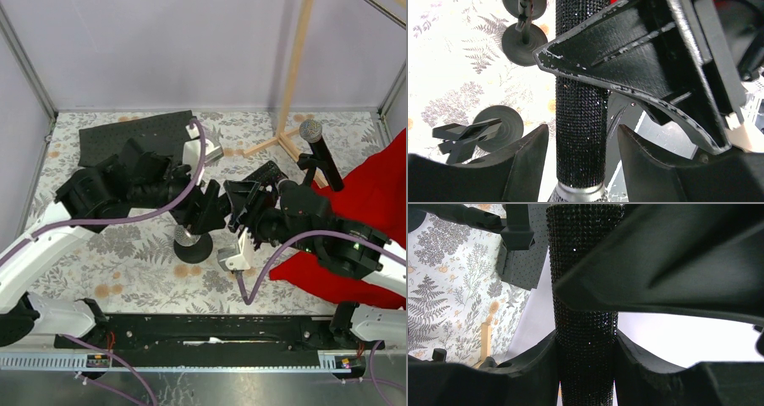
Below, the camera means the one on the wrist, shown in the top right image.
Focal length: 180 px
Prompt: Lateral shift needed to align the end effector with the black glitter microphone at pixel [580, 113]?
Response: 0.002 metres to the left.

